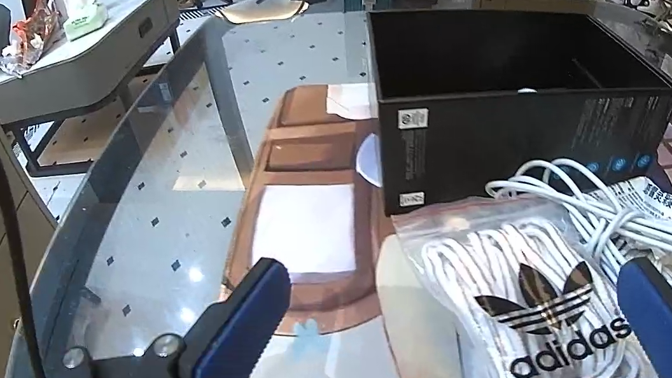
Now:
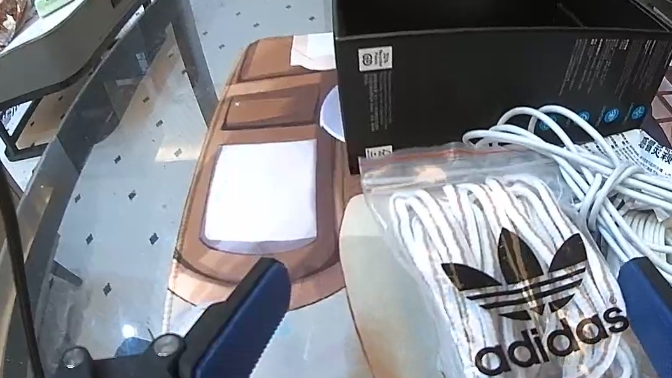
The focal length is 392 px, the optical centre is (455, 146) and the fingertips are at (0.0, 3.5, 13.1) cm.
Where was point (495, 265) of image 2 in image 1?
[517, 294]
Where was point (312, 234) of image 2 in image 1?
[352, 267]
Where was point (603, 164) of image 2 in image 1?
[607, 210]
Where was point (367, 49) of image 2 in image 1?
[406, 110]
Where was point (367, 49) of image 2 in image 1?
[406, 111]
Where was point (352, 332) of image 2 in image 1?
[387, 351]
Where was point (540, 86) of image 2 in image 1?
[554, 140]
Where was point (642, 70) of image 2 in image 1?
[645, 124]
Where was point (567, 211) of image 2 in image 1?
[573, 246]
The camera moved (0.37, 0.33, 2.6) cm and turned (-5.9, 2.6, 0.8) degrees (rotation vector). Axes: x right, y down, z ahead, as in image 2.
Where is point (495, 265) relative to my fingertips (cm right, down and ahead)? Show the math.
In image 1: (517, 294)
Lens distortion: too large to triangulate
Estimated depth ≈ 11.0 cm
Right of the camera = (x − centre x) × depth ÷ focal length = (495 − 455) × 11.0 ÷ 392 = 1.1 cm
Down from the camera = (y − centre y) × depth ÷ focal length = (265 − 146) × 11.0 ÷ 392 = 3.3 cm
From the fingertips = (right, down, depth) − fingertips = (1.1, 3.3, 11.0) − (0.0, 3.5, 13.1) = (1.1, -0.2, -2.1) cm
If I closed now, would that point be between the fingertips? yes
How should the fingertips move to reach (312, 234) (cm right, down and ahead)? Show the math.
In image 1: (352, 267)
Lens distortion: too large to triangulate
Estimated depth ≈ 15.9 cm
Right of the camera ≈ -6.2 cm
Down from the camera ≈ 3.8 cm
From the fingertips = (right, down, depth) − fingertips = (-6.2, 3.8, 15.9) − (0.0, 3.5, 13.1) = (-6.2, 0.3, 2.8) cm
If I closed now, would that point be between the fingertips? no
